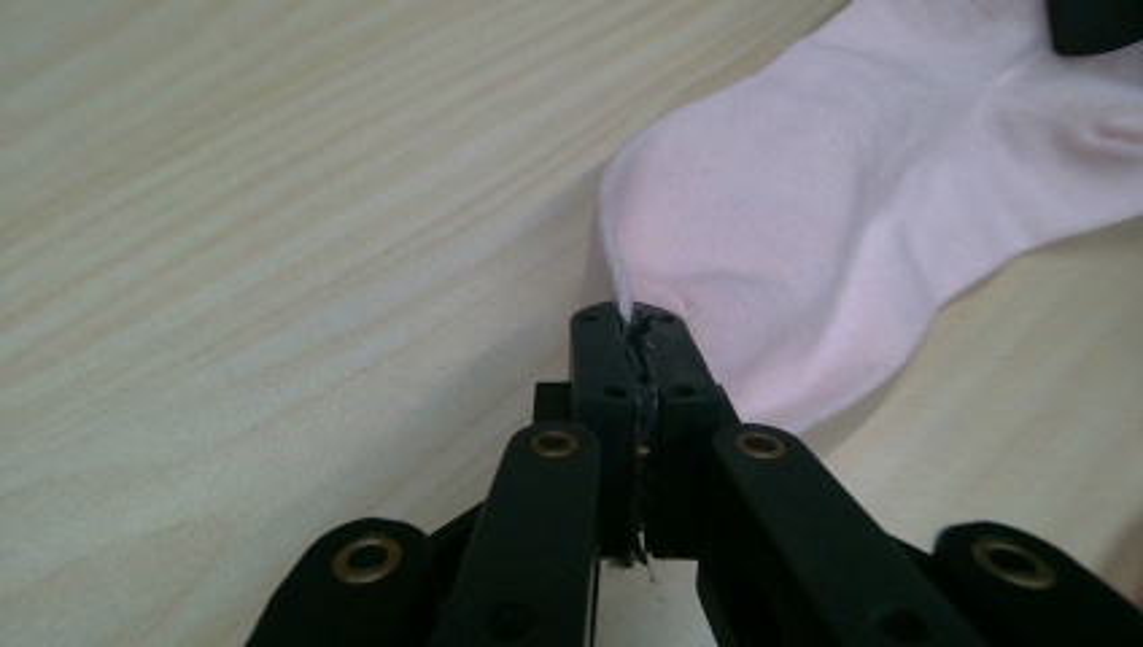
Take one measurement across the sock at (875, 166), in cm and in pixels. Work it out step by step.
Actual size ≈ 8.2 cm
Edges: (795, 44), (957, 290)
Size in pixels = sqrt((957 - 795)^2 + (290 - 44)^2) = 295 px
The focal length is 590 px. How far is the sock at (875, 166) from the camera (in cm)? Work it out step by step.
Depth = focal length * actual size / size in pixels = 590 * 8.2 / 295 = 16.4 cm
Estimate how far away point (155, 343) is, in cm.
12.7
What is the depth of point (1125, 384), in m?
0.156
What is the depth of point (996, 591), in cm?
5.4
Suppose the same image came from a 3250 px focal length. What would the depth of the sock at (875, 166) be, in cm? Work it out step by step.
Depth = focal length * actual size / size in pixels = 3250 * 8.2 / 295 = 90.3 cm
